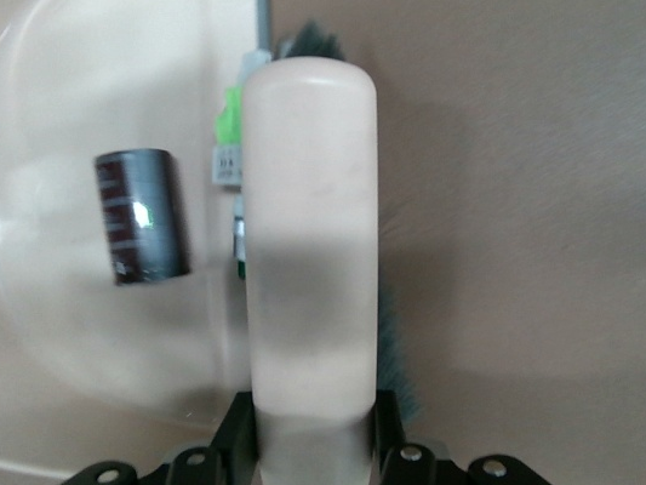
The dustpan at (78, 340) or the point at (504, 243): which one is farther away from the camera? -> the dustpan at (78, 340)
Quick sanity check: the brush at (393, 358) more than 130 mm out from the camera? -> yes
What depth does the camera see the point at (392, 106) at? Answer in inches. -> 6.9 in
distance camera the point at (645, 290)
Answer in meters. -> 0.153 m
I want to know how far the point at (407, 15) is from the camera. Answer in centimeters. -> 17.1 cm
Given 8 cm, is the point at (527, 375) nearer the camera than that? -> no
